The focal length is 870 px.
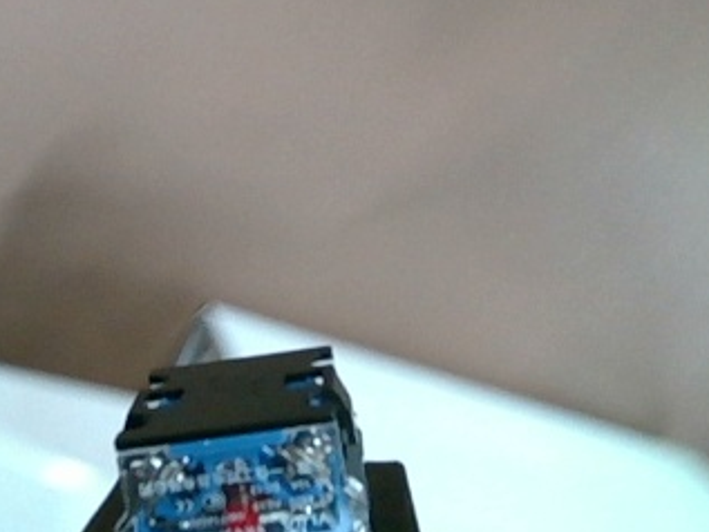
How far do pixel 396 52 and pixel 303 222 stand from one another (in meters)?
0.09

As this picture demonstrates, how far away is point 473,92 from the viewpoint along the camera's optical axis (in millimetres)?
420

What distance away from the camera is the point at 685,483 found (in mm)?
544

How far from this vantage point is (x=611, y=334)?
0.53 meters

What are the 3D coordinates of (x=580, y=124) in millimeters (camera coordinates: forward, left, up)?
(451, -117, 74)

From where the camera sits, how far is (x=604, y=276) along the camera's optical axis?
1.652ft

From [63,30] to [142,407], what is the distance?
9.71 inches

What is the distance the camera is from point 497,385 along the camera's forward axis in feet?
1.68

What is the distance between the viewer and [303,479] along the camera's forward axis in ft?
0.42

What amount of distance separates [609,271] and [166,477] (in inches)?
16.35

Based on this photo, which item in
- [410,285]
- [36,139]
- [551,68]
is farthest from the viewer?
[410,285]

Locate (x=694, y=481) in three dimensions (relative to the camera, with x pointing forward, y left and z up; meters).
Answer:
(0.561, -0.212, -0.134)

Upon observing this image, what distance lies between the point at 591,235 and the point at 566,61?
10.6cm

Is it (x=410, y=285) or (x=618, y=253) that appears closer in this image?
(x=410, y=285)

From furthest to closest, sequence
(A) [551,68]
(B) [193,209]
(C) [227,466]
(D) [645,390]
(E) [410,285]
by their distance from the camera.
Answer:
1. (D) [645,390]
2. (E) [410,285]
3. (A) [551,68]
4. (B) [193,209]
5. (C) [227,466]

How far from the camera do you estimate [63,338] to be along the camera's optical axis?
39.8 centimetres

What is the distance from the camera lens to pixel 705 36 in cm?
45.5

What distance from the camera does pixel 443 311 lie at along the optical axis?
0.47 m

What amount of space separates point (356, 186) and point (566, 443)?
0.622 ft

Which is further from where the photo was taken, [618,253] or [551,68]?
[618,253]

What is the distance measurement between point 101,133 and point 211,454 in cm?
26.6

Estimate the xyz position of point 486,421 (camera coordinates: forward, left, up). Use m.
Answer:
(0.447, -0.066, -0.077)
